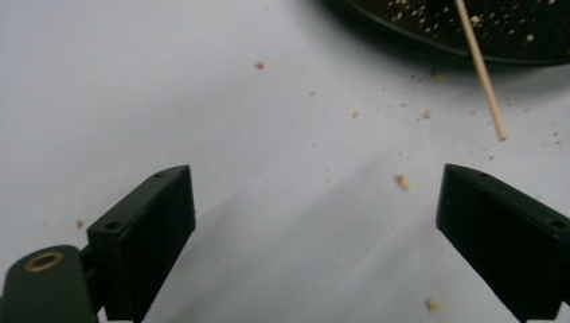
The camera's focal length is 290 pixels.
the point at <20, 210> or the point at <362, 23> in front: The point at <20, 210>
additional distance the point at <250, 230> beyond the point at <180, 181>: 1.3 inches
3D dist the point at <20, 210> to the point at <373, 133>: 5.9 inches
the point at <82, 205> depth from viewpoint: 4.5 inches
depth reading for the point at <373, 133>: 5.5 inches
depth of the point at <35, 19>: 6.3 inches
